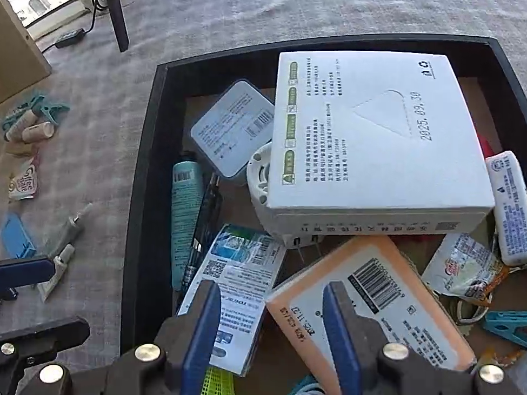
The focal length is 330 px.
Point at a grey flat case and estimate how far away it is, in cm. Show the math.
Pixel: (231, 128)
Endpoints: (210, 163), (268, 100)
Size in the image = sqrt((268 - 210)^2 + (163 - 100)^2) = 86 px
Actual size ≈ 6.9 cm
Depth = focal length * actual size / size in the image = 330 * 6.9 / 86 = 26.5 cm
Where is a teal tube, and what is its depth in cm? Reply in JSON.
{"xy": [183, 211], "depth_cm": 26.3}
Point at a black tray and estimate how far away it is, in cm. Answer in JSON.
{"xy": [140, 166], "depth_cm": 25.2}
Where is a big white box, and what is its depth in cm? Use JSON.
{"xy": [378, 134], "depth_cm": 17.2}
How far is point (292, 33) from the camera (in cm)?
33.7
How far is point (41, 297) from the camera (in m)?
0.288
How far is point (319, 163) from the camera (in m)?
0.170
